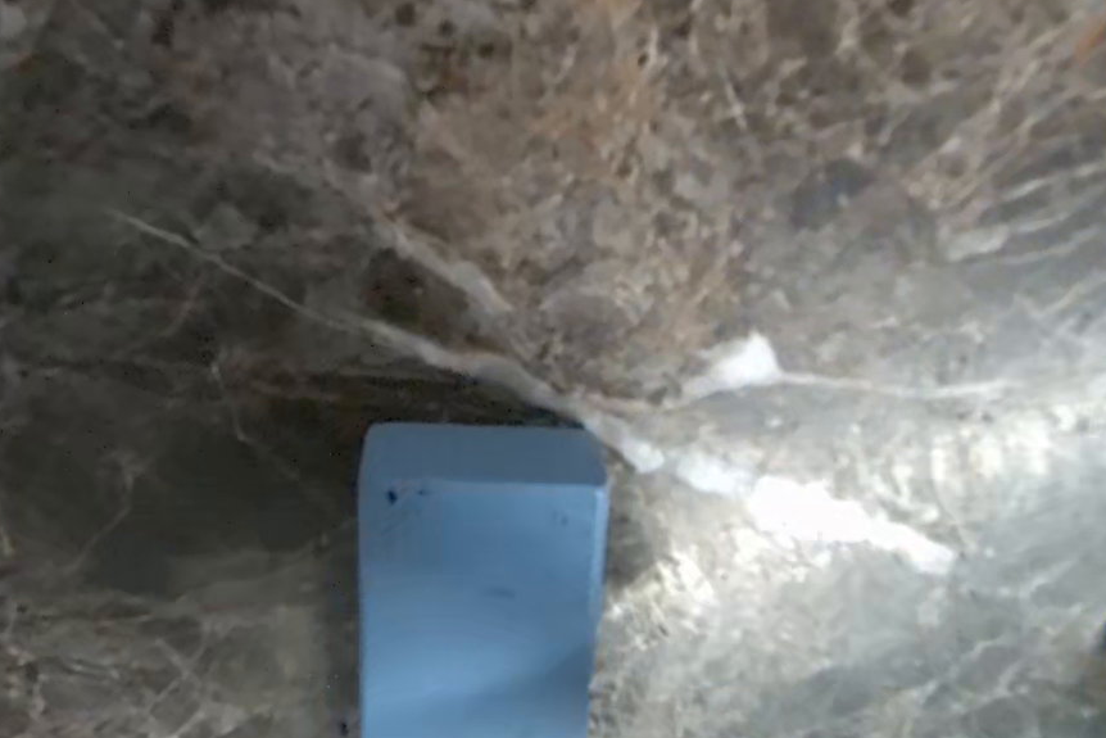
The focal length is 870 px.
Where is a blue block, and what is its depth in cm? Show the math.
Pixel: (483, 506)
Opposite edges: (361, 664), (591, 672)
Span in pixels = sqrt((591 - 361)^2 + (672 - 664)^2) = 230 px
Physical span: about 2.7 cm
Depth = focal length * physical span / span in pixels = 870 * 2.7 / 230 = 10.2 cm
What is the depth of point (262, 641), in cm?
11.8
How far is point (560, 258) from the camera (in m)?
0.103
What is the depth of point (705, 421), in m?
0.110
